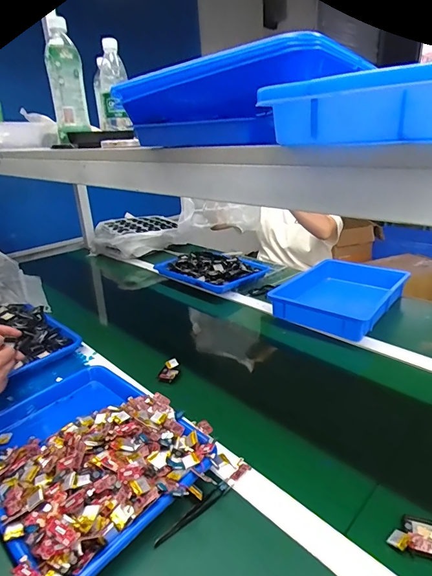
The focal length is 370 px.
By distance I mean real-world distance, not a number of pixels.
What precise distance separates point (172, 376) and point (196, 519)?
0.29m

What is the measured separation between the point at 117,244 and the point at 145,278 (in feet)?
0.52

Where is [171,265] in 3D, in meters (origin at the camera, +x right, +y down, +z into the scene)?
(-0.146, -0.074, 1.187)

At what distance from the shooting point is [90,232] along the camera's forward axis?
4.806ft

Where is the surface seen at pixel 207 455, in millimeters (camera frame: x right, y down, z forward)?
(-11, 220, 480)

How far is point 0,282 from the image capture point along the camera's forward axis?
0.97m

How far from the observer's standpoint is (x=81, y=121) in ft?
2.27

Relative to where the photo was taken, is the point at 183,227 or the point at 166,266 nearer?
the point at 166,266

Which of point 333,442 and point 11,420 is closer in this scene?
point 11,420

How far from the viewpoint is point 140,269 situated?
130.7cm

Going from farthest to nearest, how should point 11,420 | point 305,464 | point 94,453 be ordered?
point 305,464 → point 11,420 → point 94,453

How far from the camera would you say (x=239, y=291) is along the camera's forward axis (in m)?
1.06

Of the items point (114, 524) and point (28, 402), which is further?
point (28, 402)

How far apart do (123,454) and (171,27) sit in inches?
46.91

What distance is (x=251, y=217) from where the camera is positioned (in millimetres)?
1219

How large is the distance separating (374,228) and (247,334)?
1.63 m

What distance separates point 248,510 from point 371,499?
15.3cm

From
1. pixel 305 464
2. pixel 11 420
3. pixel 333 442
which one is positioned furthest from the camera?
pixel 333 442

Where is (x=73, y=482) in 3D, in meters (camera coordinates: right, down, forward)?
(-0.167, 0.227, 0.428)

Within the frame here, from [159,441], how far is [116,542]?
0.414ft

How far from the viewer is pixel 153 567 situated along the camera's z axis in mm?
407

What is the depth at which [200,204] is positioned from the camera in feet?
4.03

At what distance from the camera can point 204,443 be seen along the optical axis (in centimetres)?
50.2
